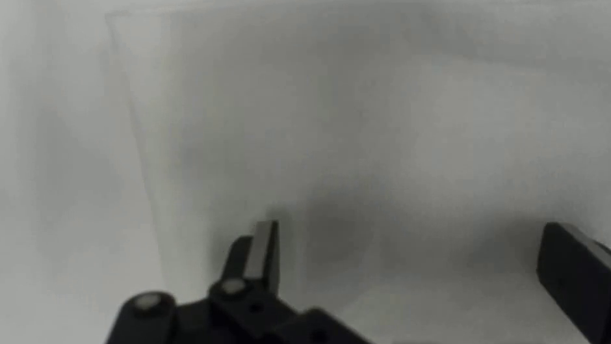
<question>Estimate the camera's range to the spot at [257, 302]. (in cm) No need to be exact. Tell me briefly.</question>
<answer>The spot at [257, 302] lies at roughly 11 centimetres from the camera.</answer>
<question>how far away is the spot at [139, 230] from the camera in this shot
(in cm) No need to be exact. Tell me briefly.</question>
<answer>From the viewpoint of this photo, the spot at [139, 230] is 22 centimetres away.</answer>
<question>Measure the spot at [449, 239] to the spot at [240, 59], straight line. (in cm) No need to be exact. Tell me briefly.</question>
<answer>The estimated distance from the spot at [240, 59] to the spot at [449, 239] is 11 centimetres.</answer>
